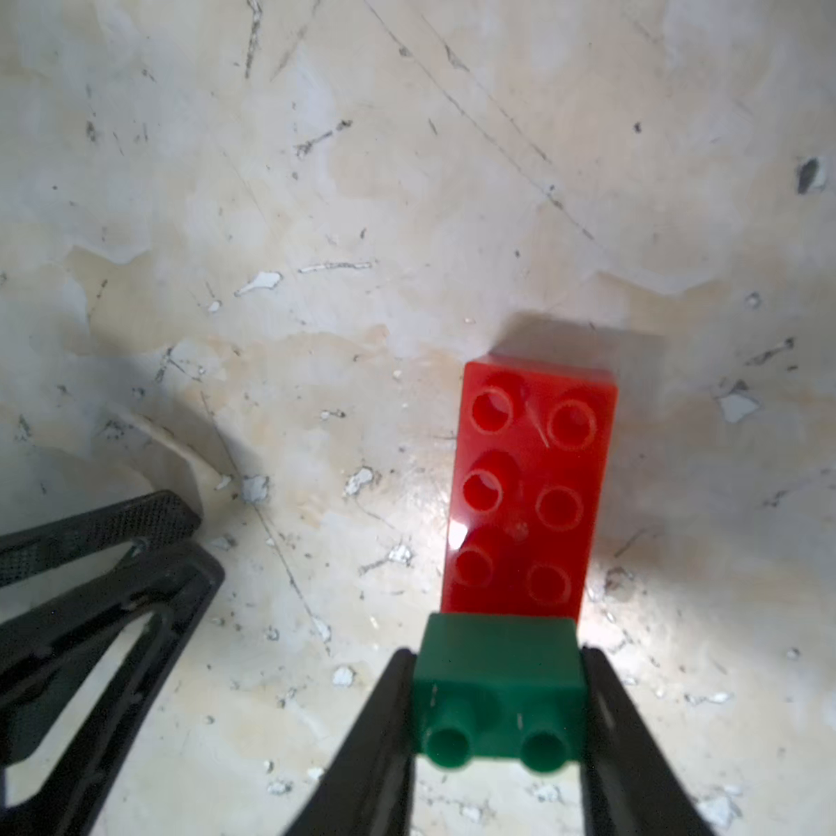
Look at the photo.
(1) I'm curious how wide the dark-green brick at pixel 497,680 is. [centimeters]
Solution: 2.9 centimeters
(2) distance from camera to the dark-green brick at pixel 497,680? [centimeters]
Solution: 7.9 centimeters
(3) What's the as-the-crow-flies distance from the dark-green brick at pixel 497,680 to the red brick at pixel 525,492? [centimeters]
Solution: 3.1 centimeters
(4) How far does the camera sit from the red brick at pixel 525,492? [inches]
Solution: 3.7 inches
